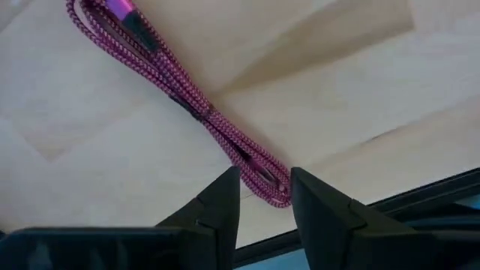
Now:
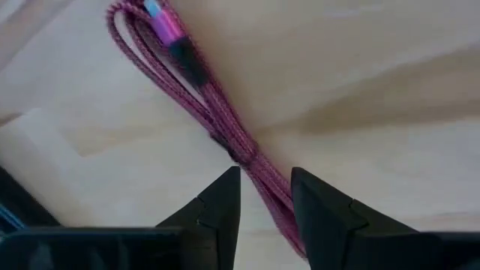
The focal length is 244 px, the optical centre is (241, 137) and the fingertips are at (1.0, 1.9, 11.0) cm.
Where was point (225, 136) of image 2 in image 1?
[183, 97]
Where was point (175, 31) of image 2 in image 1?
[127, 5]
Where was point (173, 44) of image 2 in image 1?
[126, 17]
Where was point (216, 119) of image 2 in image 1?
[173, 83]
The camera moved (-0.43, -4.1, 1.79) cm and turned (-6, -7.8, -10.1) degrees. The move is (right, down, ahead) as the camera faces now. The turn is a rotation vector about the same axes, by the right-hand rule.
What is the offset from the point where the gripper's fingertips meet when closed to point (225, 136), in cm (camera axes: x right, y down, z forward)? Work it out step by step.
Match in image 1: (183, 97)
Lens distortion: small
Corrected for the turn = (183, 97) rotated by (6, 7.8, 10.1) degrees = (226, 65)
Disparity in y = 65 - 136 = -71 px
Pixels from centre = 65 - 137 = -72 px
Depth = (focal length * move down - pixels from centre * move ahead) / disparity = (244 * (-4.1) - (-72) * 1.79) / (-71) = (-1000.4 - (-128.88)) / (-71) = -871.52 / (-71) = 12.3 cm
Right of the camera = (x - centre x) * depth / focal length = (225 - 241) * 12.3 / 244 = -0.8 cm
Down from the camera = (y - centre y) * depth / focal length = (136 - 137) * 12.3 / 244 = -0.1 cm
From the fingertips = (right, down, depth) - fingertips = (-0.8, -0.1, 12.3) - (1.0, 1.9, 11.0) = (-1.8, -2.0, 1.3) cm
Would the fingertips close on that exact spot? no
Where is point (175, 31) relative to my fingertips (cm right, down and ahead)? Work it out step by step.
Match in image 1: (127, 5)
Lens distortion: small
Corrected for the turn = (127, 5) rotated by (6, 7.8, 10.1) degrees = (186, -39)
Disparity in y = -39 - 31 = -70 px
Pixels from centre = -39 - 137 = -176 px
Depth = (focal length * move down - pixels from centre * move ahead) / disparity = (244 * (-4.1) - (-176) * 1.79) / (-70) = (-1000.4 - (-315.04)) / (-70) = -685.36 / (-70) = 9.8 cm
Right of the camera = (x - centre x) * depth / focal length = (175 - 241) * 9.8 / 244 = -2.7 cm
Down from the camera = (y - centre y) * depth / focal length = (31 - 137) * 9.8 / 244 = -4.3 cm
From the fingertips = (right, down, depth) - fingertips = (-2.7, -4.3, 9.8) - (1.0, 1.9, 11.0) = (-3.7, -6.2, -1.2) cm
Would the fingertips close on that exact spot? no
